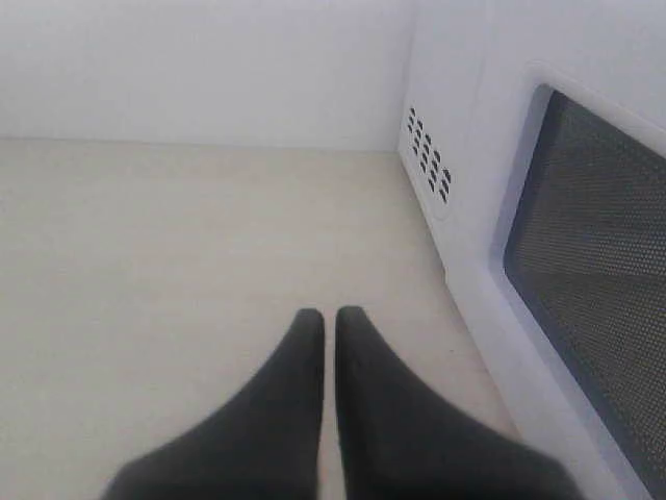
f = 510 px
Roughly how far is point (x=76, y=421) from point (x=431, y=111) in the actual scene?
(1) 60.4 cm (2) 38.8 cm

2

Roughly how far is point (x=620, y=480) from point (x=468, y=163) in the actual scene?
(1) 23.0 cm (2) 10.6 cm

1

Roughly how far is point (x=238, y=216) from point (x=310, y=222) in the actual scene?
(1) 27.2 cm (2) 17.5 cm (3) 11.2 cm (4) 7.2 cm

4

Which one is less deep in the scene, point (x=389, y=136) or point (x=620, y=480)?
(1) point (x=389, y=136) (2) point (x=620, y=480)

2

